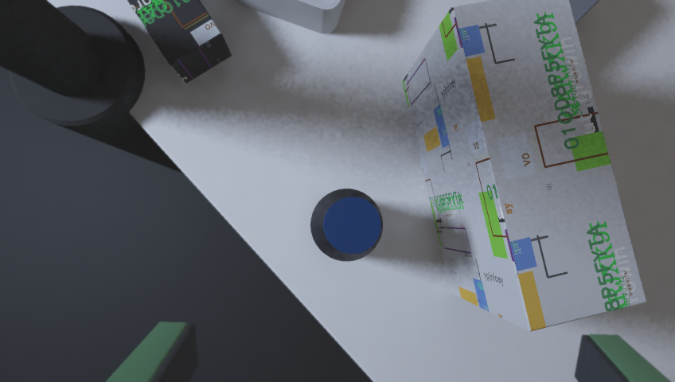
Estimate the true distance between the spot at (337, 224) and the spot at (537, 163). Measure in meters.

0.108

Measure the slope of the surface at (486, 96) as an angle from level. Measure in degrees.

0

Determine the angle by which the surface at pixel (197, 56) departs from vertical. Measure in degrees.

0

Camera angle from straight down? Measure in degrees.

5

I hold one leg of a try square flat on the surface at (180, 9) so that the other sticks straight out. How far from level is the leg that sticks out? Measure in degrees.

90

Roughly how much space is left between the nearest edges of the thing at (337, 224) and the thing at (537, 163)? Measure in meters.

0.053

